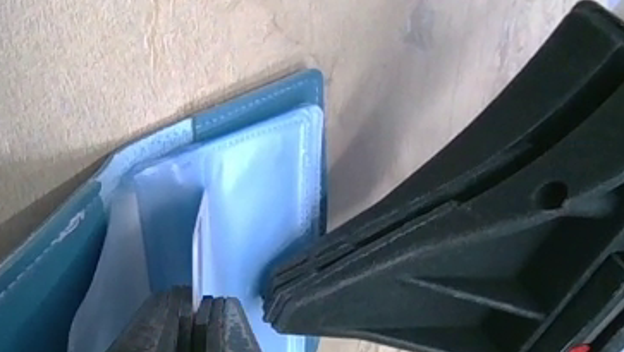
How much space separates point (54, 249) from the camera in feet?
0.488

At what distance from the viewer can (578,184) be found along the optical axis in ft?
0.654

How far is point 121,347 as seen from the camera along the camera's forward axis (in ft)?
0.349

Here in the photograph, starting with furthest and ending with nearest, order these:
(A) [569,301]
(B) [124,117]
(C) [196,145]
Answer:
1. (A) [569,301]
2. (C) [196,145]
3. (B) [124,117]

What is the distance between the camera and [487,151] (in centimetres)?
21.5

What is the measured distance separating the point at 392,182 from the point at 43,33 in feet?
0.613

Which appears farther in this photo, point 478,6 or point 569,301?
point 478,6

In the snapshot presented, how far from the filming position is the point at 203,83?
18.9cm

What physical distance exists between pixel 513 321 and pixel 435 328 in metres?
0.024

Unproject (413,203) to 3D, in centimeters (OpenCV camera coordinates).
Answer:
(2.8, 0.8, 21.2)

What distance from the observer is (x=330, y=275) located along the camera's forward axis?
0.206 meters

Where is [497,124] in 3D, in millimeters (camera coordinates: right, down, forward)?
(52, -15, 218)

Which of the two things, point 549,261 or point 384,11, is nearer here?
point 549,261

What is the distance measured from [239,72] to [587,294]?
0.118 meters

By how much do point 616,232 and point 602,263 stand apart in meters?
0.012

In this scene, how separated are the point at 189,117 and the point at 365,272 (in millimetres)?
64

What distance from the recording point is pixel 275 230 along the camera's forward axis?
0.213 meters

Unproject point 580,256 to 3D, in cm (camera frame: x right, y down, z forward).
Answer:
(7.5, 2.3, 21.7)

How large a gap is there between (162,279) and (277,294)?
0.043 metres

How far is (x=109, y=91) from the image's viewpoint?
6.34 inches

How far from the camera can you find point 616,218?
0.687ft

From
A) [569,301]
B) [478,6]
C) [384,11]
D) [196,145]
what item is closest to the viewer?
[196,145]

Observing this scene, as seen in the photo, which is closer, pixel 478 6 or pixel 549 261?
pixel 549 261
